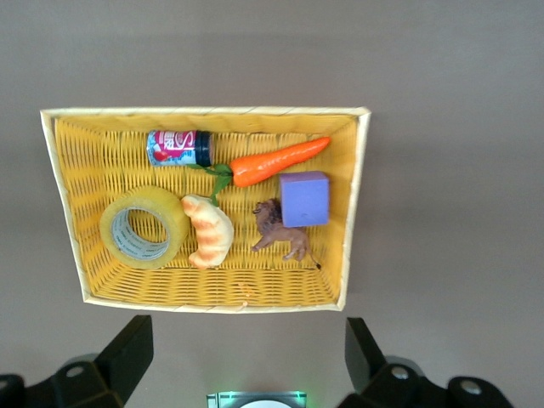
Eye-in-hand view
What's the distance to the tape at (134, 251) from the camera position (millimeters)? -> about 474 mm
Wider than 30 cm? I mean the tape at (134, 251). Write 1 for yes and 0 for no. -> 0
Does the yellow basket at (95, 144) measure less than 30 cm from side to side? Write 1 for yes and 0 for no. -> 0
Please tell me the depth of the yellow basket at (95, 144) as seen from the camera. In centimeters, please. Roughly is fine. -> about 45 cm
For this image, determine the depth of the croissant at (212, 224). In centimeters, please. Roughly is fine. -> about 46 cm
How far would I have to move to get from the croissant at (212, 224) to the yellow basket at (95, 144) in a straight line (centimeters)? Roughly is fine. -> about 20 cm
